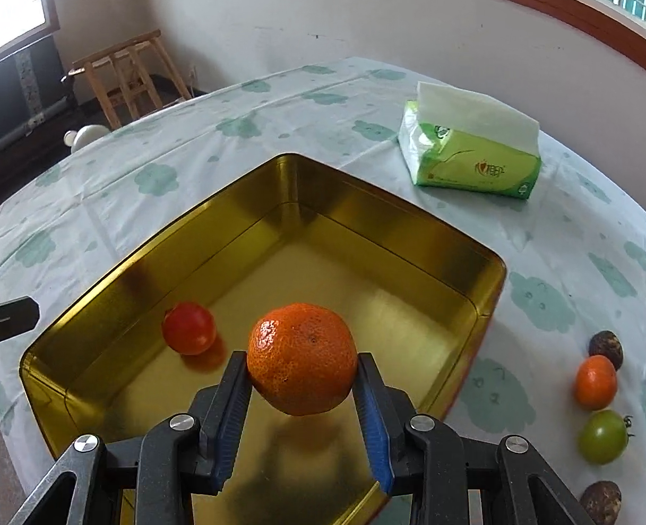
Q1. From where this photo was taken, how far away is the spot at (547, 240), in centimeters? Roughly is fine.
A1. 26

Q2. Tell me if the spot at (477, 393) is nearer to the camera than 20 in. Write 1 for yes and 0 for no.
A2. 1

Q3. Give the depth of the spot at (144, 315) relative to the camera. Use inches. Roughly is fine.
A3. 8

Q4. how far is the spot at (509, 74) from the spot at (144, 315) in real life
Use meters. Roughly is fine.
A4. 0.82

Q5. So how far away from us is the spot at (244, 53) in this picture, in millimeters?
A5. 1237

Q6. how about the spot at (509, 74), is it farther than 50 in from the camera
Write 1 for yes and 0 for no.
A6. 0

